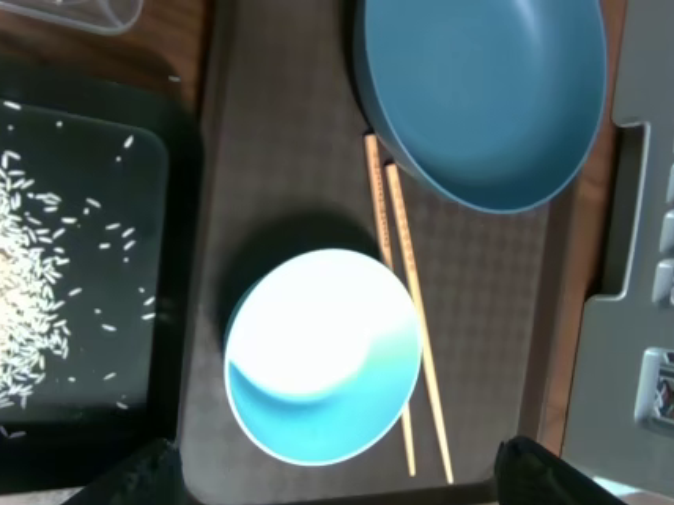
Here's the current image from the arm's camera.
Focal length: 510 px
**I want to know the distance between the gripper fingertips and the black tray located at (x=85, y=433). Answer in meters.**
0.224 m

**Along the approach axis only, how far from the fingertips to the bowl located at (x=323, y=345) (meters)?**
0.206 m

